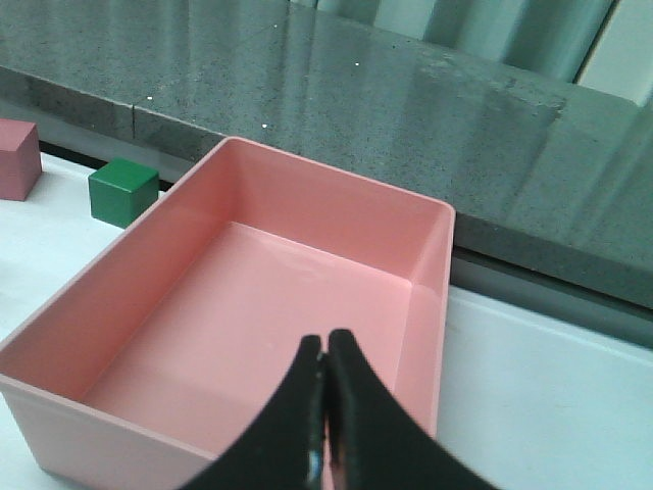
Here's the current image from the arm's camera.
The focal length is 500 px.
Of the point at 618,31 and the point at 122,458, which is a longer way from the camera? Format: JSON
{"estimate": "point at 618,31"}
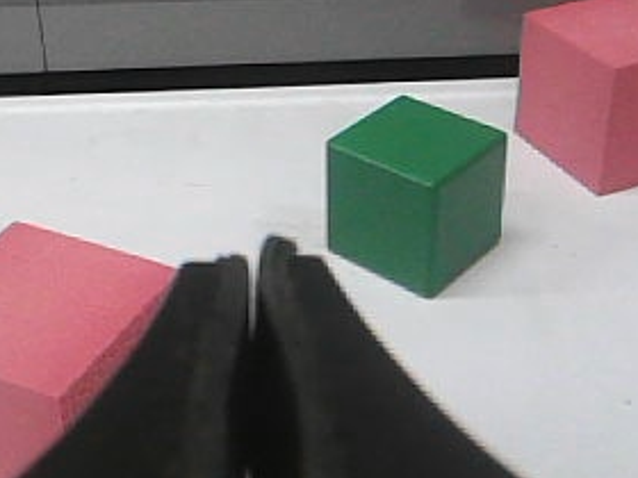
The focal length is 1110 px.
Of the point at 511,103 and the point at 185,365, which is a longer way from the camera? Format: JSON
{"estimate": "point at 511,103"}
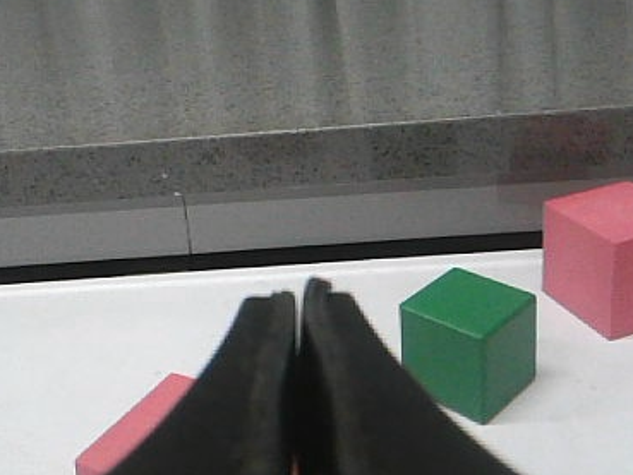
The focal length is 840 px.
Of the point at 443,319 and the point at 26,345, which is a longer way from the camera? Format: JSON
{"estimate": "point at 26,345"}
